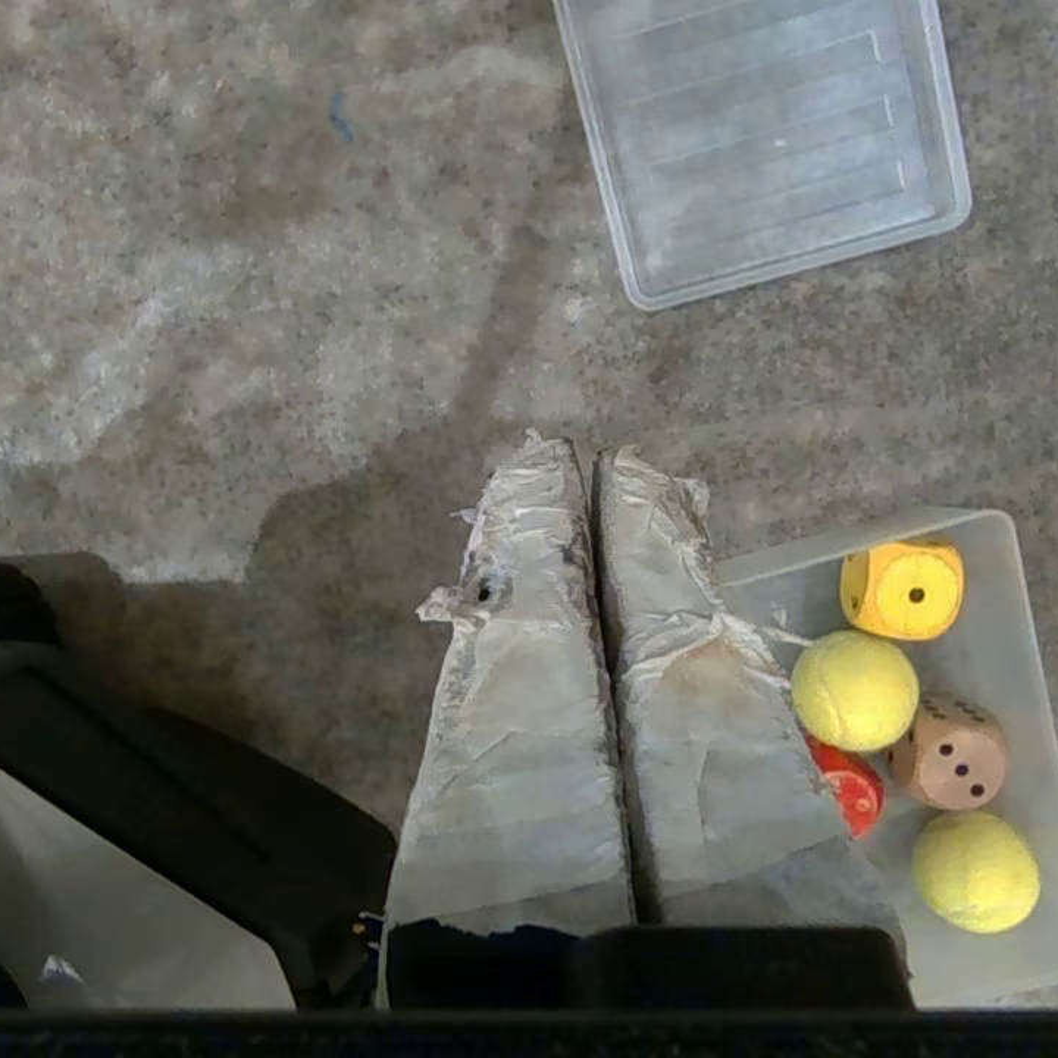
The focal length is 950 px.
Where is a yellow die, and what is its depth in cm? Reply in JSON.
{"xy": [902, 589], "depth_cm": 48.6}
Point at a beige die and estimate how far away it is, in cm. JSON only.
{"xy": [951, 753], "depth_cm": 51.0}
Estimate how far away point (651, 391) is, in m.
0.53
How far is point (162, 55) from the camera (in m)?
0.51
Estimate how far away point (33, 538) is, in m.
0.57
